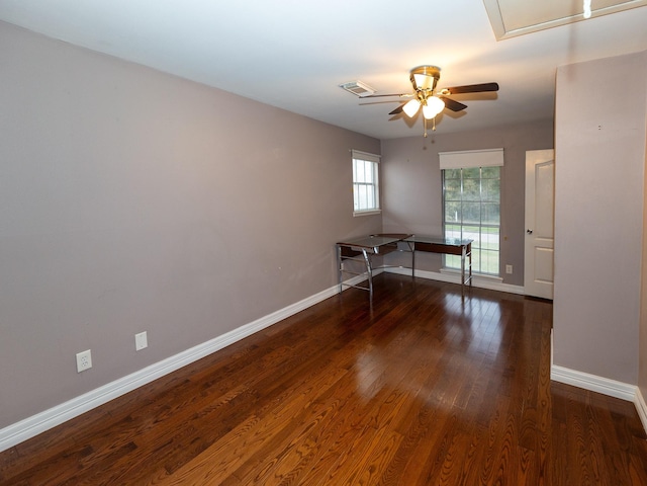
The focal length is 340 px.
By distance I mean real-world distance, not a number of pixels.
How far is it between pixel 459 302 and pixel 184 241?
132 inches

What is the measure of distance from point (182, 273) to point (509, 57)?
9.59 feet

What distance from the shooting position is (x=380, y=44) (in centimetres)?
216

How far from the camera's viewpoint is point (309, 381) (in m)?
2.65

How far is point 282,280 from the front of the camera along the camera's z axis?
3887mm

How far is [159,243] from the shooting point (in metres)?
2.67

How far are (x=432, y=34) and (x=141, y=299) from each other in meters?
2.67

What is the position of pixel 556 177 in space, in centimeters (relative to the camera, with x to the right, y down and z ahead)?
(166, -47, 246)

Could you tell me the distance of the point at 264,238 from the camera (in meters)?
3.60

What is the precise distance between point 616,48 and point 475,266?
344 cm

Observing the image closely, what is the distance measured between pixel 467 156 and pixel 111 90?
4.33 meters

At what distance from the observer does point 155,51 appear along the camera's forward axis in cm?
225

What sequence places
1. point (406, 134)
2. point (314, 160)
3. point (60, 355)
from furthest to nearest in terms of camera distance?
1. point (406, 134)
2. point (314, 160)
3. point (60, 355)

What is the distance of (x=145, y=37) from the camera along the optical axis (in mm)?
2064

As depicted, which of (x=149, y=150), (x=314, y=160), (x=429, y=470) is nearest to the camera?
(x=429, y=470)

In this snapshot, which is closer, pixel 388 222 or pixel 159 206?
pixel 159 206

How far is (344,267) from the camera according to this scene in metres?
4.96

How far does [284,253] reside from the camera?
3885 mm

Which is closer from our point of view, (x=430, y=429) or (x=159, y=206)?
(x=430, y=429)

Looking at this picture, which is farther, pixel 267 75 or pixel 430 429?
pixel 267 75

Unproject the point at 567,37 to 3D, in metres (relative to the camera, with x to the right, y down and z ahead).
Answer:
(1.46, -1.23, 2.06)

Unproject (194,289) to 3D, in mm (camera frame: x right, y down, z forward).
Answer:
(-1105, 394, 2947)

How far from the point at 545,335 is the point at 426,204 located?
2.63 m
